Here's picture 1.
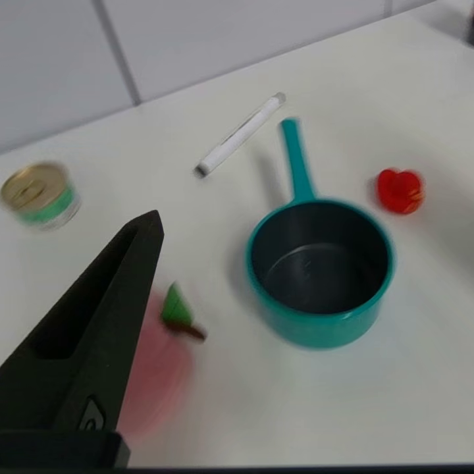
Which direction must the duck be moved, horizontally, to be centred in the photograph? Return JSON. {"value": "left"}
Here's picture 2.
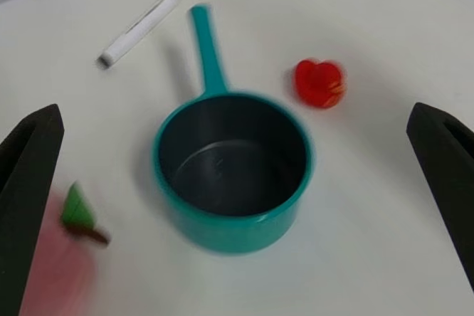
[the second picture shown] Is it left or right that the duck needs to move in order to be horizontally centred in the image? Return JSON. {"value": "left"}
